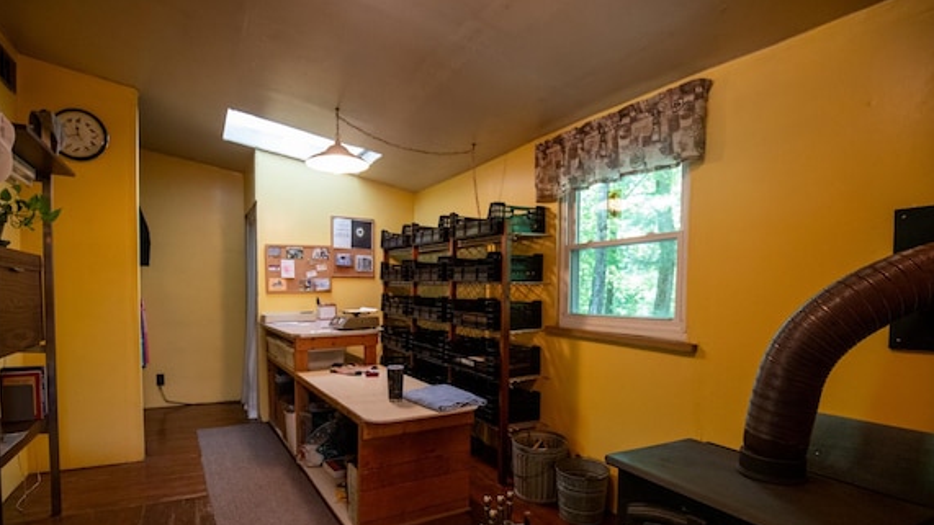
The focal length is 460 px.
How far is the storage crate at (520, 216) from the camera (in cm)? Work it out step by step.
Edge pixels: (487, 216), (546, 221)
Real span ≈ 38.6 cm
Span in the image = √((546 − 487)² + (221 − 216)²) = 59 px
Distance = focal length × real span / span in the image = 460 × 38.6 / 59 = 300.9 cm
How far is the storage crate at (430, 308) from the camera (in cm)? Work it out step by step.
Edge pixels: (413, 310), (451, 310)
Real span ≈ 30.1 cm
Span in the image = 451 − 413 = 38 px
Distance = focal length × real span / span in the image = 460 × 30.1 / 38 = 364.4 cm
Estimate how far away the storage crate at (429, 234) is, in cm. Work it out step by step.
Edge pixels: (413, 236), (448, 235)
Real span ≈ 28.1 cm
Span in the image = √((448 − 413)² + (236 − 235)²) = 35 px
Distance = focal length × real span / span in the image = 460 × 28.1 / 35 = 369.3 cm
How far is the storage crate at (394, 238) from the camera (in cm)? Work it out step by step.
Edge pixels: (380, 239), (412, 243)
Real span ≈ 29.4 cm
Span in the image = √((412 − 380)² + (243 − 239)²) = 32 px
Distance = focal length × real span / span in the image = 460 × 29.4 / 32 = 422.6 cm
